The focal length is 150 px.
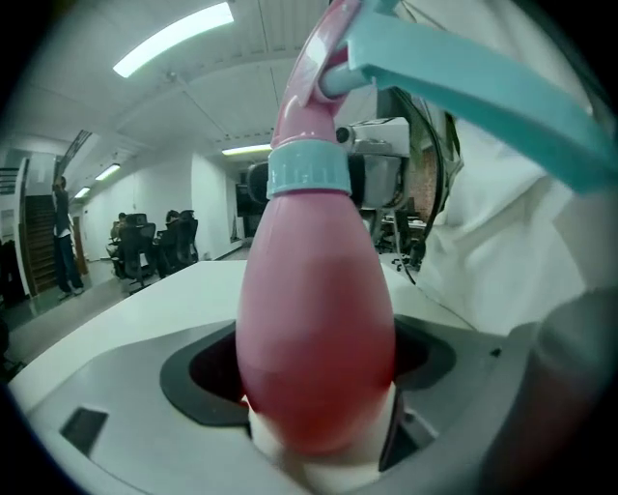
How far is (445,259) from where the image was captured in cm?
17.4

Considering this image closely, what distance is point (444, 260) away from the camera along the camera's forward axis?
0.578 ft

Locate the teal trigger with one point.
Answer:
(463, 82)

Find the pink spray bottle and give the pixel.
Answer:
(313, 309)
